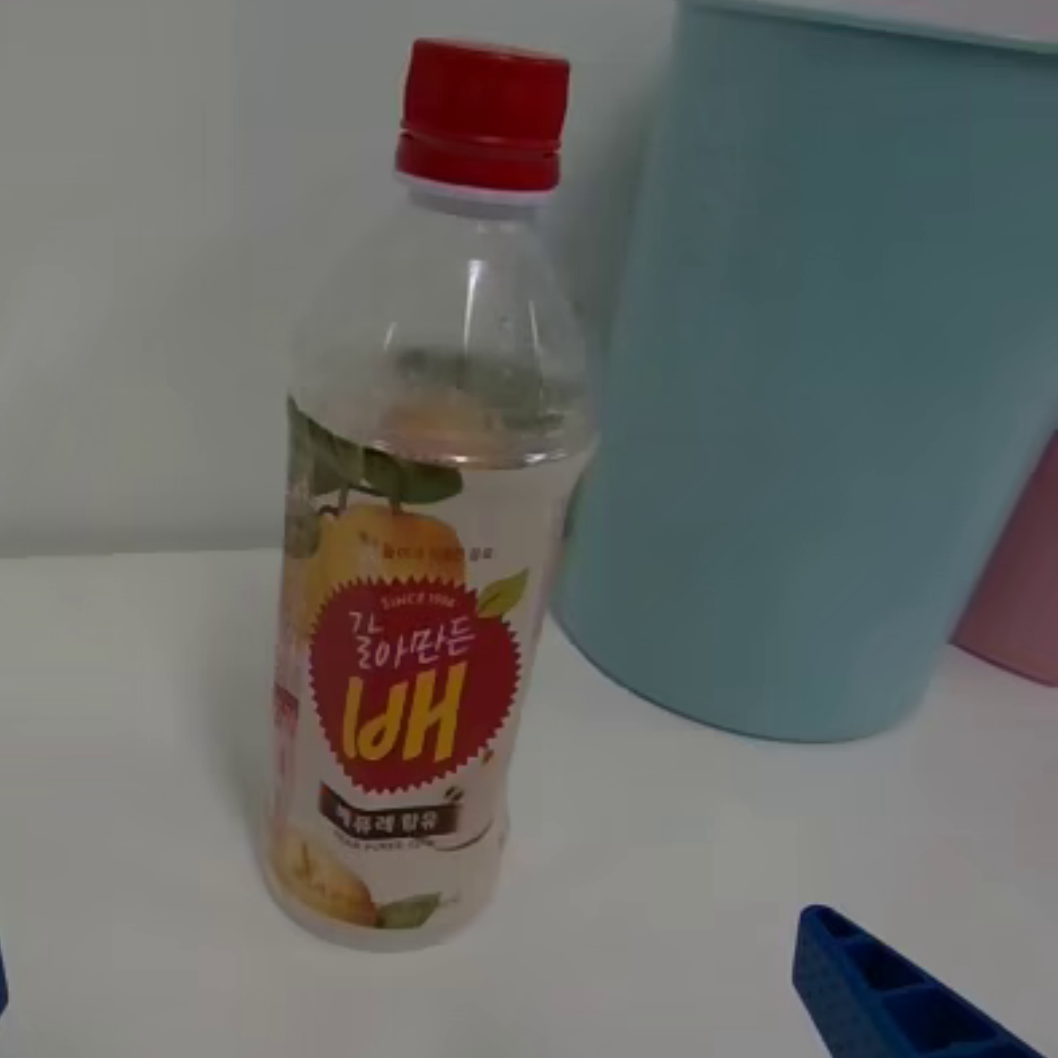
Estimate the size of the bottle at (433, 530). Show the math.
True span ~ 20.6 cm
Endpoints: (412, 943), (459, 50)
Span in pixels = sqrt((459 - 412)**2 + (943 - 50)**2) = 894 px
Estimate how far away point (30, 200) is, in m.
0.369
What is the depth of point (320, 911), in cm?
27.6
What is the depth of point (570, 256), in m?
0.425
